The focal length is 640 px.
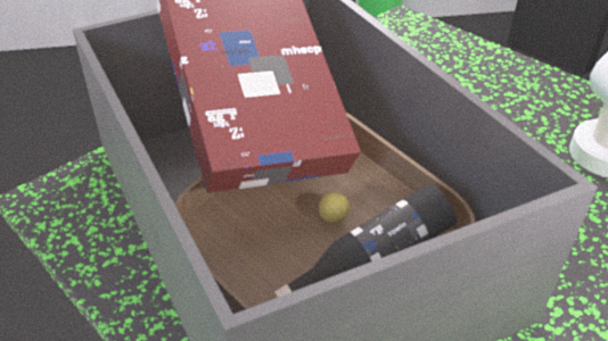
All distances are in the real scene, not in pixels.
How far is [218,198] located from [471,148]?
13.14 inches

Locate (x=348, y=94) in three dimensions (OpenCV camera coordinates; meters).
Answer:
(0.072, -0.122, 1.057)

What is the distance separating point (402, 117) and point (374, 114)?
0.261 feet

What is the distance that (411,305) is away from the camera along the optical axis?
2.064 feet

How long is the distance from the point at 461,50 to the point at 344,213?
2.074ft

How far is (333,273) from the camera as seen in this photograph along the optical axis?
749 mm

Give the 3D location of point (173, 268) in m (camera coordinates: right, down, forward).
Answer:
(-0.145, 0.110, 0.698)

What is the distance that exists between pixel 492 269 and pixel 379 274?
154 millimetres

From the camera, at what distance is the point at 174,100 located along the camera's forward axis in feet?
3.49

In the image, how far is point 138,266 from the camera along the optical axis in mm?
860

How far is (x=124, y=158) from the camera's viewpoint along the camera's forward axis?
0.81m

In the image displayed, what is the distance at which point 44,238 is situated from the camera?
901mm

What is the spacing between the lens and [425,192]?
778 millimetres

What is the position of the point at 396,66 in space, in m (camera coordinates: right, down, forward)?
(0.127, -0.143, 0.904)

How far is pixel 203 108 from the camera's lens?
78.0 centimetres

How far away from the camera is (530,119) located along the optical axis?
44.53 inches
